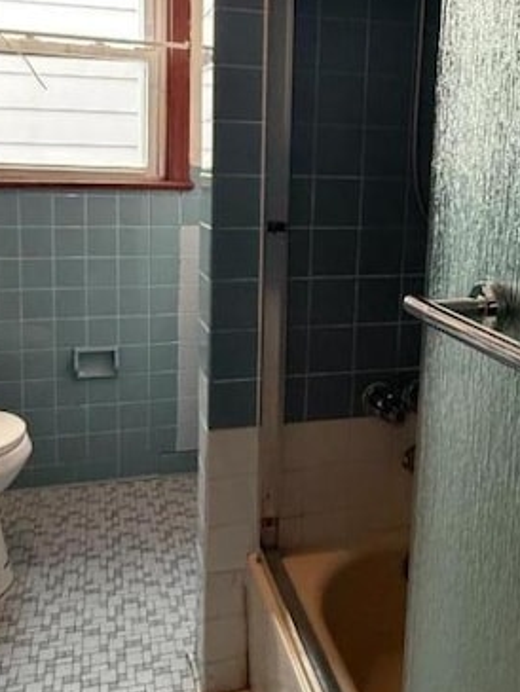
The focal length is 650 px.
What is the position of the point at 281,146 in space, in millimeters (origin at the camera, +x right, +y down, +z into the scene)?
(49, -443, 1368)

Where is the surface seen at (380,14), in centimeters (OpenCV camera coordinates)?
(28, -77, 140)

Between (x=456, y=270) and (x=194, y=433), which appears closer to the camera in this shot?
(x=456, y=270)

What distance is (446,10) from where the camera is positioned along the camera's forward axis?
0.64 m

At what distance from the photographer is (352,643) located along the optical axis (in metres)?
1.63

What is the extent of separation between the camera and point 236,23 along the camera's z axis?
126 centimetres

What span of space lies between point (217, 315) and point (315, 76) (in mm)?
580

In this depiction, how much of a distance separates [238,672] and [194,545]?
61 centimetres

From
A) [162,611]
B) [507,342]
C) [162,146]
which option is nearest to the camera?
[507,342]

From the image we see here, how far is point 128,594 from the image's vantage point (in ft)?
6.46

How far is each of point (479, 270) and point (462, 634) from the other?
0.38m

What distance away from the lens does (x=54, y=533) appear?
2245 mm

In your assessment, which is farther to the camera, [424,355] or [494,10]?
[424,355]

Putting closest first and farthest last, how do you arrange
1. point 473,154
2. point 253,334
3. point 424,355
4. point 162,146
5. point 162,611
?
point 473,154
point 424,355
point 253,334
point 162,611
point 162,146

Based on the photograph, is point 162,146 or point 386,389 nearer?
point 386,389

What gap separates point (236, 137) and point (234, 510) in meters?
0.84

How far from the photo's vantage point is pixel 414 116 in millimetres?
1474

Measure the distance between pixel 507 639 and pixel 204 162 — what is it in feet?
3.62

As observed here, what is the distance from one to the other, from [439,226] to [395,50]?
93cm

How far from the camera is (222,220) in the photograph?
4.50 feet

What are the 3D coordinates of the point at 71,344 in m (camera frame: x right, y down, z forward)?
(-0.67, -0.03, 2.37)

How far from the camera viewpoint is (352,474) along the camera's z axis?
5.46 ft

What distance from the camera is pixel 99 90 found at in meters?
2.19
